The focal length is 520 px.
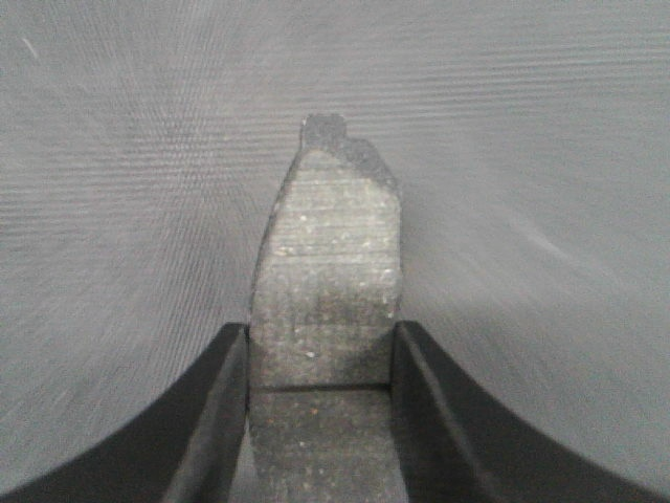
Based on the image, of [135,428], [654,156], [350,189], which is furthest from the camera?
[654,156]

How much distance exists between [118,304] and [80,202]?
32 millimetres

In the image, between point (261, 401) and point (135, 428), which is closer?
point (135, 428)

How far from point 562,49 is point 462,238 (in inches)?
2.45

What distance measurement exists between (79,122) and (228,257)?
60 millimetres

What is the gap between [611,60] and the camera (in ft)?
0.498

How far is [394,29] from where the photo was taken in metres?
0.153

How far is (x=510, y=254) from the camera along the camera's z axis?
0.153 metres

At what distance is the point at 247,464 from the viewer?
0.536 feet

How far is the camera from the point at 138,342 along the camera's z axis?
6.11 inches

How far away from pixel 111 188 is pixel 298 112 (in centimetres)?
6.0

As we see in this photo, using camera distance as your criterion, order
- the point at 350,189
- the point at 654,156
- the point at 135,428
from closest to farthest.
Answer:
the point at 135,428, the point at 350,189, the point at 654,156

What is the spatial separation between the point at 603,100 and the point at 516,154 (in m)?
0.030

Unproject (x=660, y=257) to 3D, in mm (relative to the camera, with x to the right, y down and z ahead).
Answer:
(99, 8, 152)

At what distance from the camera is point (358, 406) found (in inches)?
4.37

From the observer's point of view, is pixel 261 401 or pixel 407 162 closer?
pixel 261 401

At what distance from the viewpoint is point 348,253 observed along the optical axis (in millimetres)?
108

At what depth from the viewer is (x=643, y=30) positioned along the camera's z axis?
152mm

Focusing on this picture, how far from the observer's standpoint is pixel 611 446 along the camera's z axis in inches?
6.02

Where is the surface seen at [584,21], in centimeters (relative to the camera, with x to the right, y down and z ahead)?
(7.6, -6.1, 15.2)

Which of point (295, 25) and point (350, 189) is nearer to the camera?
point (350, 189)

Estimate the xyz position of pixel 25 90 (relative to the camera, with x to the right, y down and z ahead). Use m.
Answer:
(-0.088, -0.041, 0.155)

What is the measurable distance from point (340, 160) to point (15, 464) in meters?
0.137
